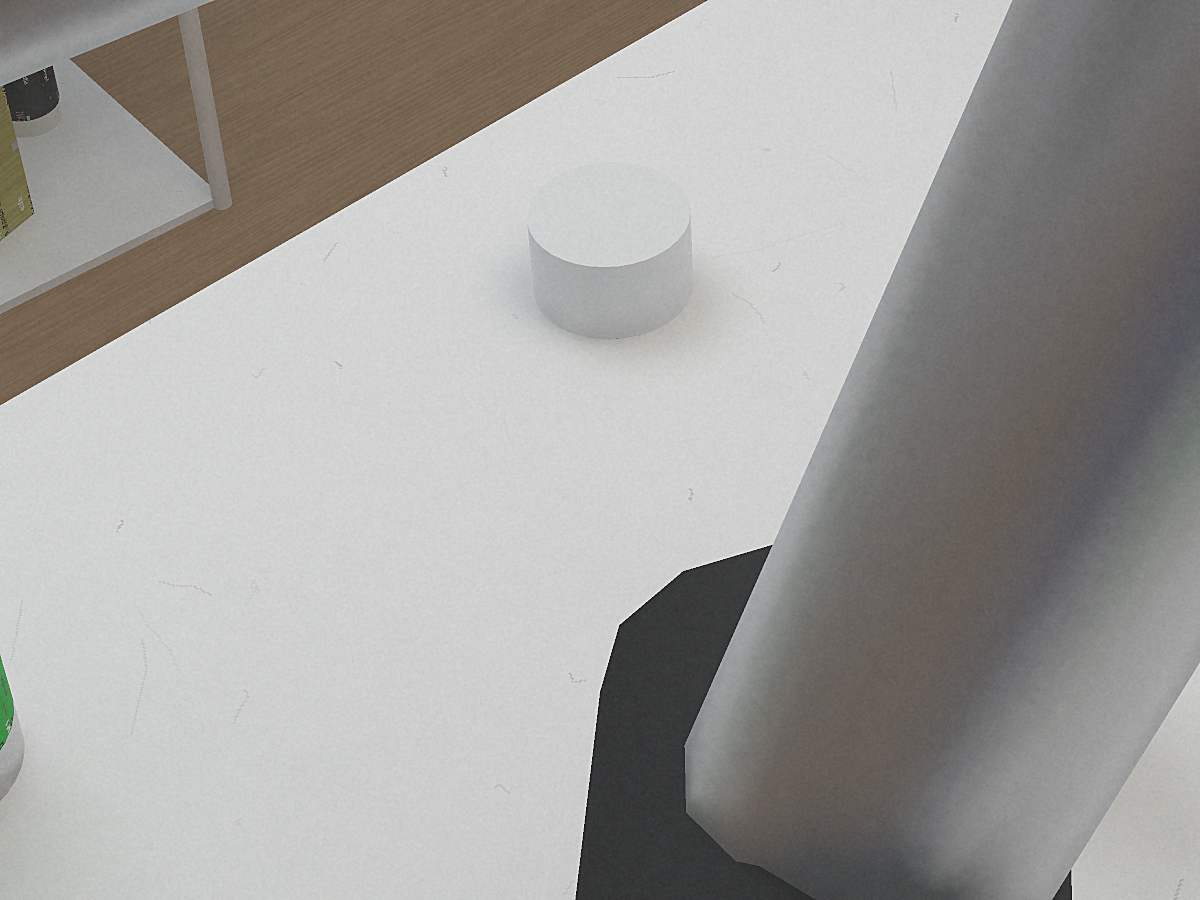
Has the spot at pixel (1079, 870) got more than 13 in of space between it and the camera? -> yes
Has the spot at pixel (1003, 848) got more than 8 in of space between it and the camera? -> yes
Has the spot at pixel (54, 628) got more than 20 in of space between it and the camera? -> yes
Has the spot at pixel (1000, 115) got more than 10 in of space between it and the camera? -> yes
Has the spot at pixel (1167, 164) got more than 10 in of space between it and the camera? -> yes
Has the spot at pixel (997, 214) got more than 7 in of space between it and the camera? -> yes
